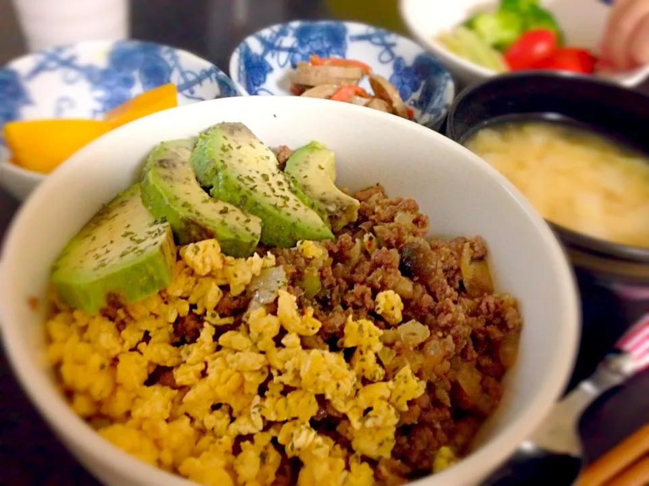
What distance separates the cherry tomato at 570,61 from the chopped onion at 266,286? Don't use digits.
twenty-seven centimetres

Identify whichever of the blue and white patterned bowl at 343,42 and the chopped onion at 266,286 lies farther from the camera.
the blue and white patterned bowl

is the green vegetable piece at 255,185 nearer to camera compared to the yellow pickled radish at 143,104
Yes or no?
yes

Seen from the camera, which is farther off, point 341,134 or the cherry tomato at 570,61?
the cherry tomato at 570,61

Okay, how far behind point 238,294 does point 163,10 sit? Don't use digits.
eleven centimetres

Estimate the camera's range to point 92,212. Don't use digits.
twenty-six centimetres

